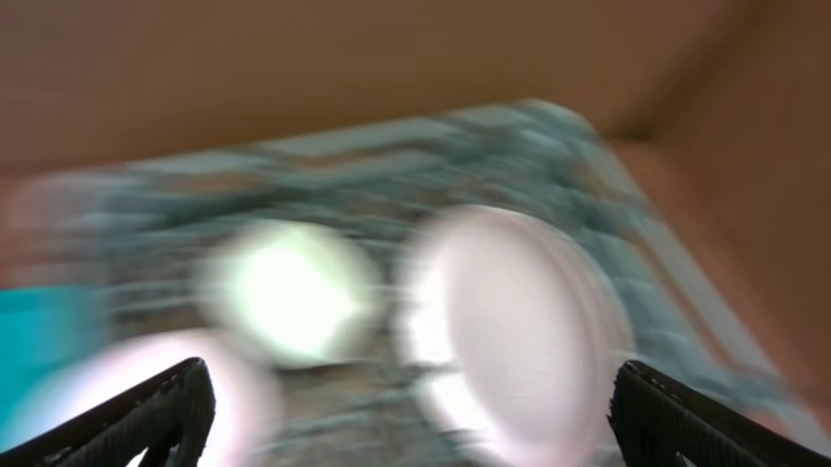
Input: would 0.4 meters of forward travel leave the gripper short of the plate at column 513, row 326
Output: No.
Input: In this picture, the plate at column 513, row 326 is left of the gripper or right?
Output: right
